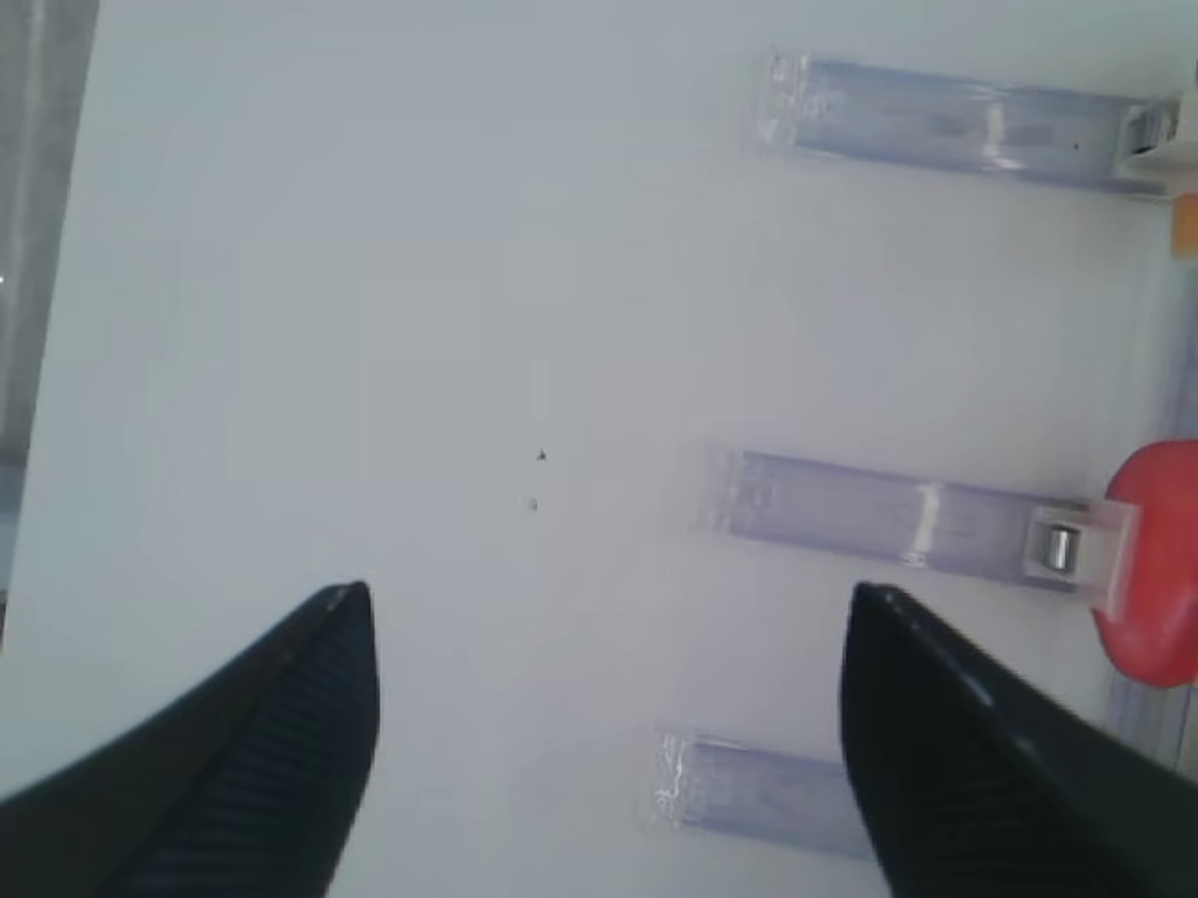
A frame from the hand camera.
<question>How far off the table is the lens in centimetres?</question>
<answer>Around 36.4 centimetres</answer>
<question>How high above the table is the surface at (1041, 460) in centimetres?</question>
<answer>Around 0.0 centimetres</answer>
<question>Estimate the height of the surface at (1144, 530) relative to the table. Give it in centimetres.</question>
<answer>Around 5.0 centimetres</answer>
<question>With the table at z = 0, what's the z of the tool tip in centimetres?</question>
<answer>Around 24.3 centimetres</answer>
